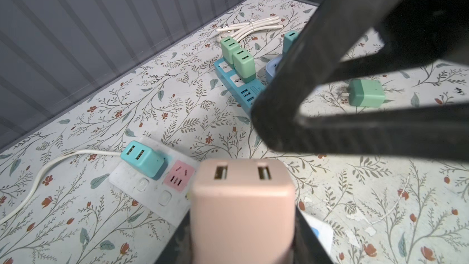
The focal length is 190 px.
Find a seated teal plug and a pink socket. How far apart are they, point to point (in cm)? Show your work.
Seated teal plug: at (142, 159), depth ~ 23.3 cm
Pink socket: at (177, 176), depth ~ 26.4 cm
Gap across the image ~ 4.5 cm
Depth gap = 26.4 - 23.3 = 3.1 cm
Total distance = sqrt(gap across the image**2 + depth gap**2) = sqrt(4.5**2 + 3.1**2) = 5.5 cm
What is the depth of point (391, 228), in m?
0.220
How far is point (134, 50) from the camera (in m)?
0.508
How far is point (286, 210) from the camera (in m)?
0.069
